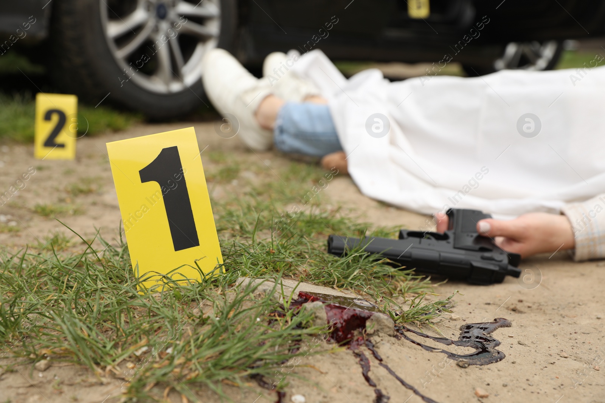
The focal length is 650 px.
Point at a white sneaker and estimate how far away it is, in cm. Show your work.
Position in the image: (236, 95)
Opposite edges: (211, 49), (267, 149)
Span in pixels = sqrt((267 - 211)**2 + (149 - 49)**2) = 115 px
Real span ~ 19.7 cm
Depth = focal length * real span / span in pixels = 650 * 19.7 / 115 = 111.3 cm
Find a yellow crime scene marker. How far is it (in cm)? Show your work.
Position in the image: (165, 206)
Opposite edges: (149, 135), (182, 278)
Span in pixels = sqrt((182 - 149)**2 + (278 - 135)**2) = 147 px
Real span ~ 14.0 cm
Depth = focal length * real span / span in pixels = 650 * 14.0 / 147 = 61.9 cm
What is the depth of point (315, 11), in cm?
126.3
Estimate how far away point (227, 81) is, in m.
1.11
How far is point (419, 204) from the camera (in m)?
0.91
